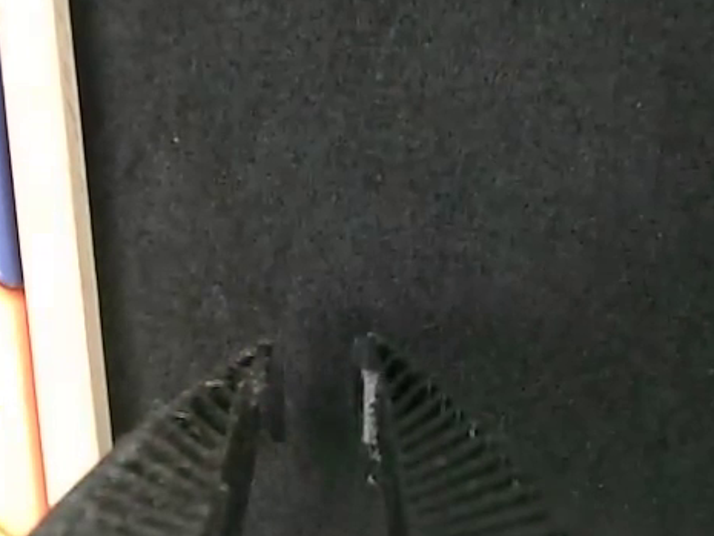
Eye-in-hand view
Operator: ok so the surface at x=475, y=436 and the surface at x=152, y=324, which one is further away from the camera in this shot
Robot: The surface at x=152, y=324
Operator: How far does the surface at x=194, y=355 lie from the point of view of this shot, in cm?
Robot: 14.0 cm
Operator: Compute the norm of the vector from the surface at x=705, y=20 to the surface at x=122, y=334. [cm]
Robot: 13.4 cm
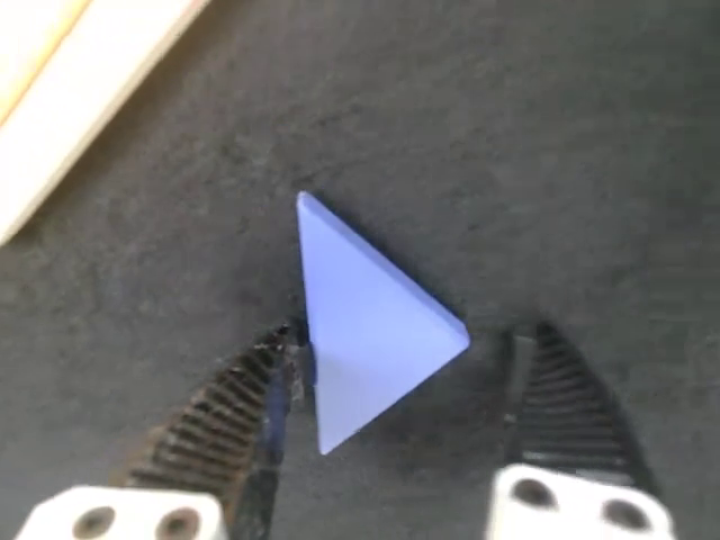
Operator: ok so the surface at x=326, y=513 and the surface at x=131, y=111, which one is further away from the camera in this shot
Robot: The surface at x=326, y=513
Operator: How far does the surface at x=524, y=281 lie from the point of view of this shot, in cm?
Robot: 10.6 cm
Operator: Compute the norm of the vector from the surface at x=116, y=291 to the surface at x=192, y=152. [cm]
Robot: 4.0 cm
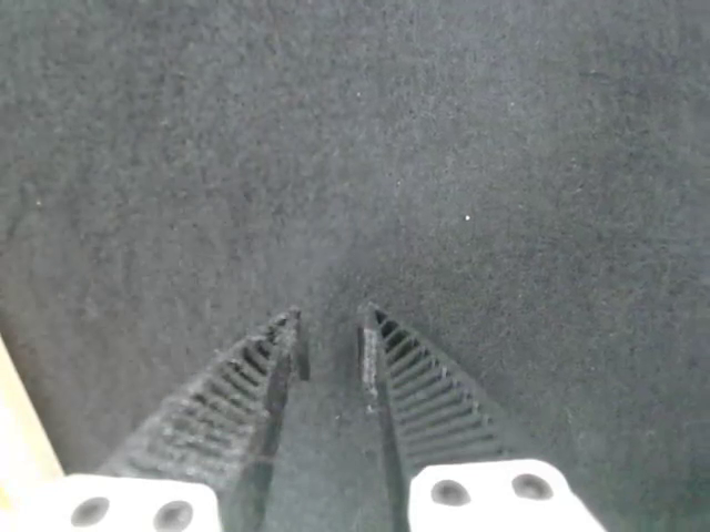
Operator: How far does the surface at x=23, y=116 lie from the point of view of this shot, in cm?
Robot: 13.8 cm
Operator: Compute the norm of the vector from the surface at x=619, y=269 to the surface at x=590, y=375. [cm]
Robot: 3.1 cm
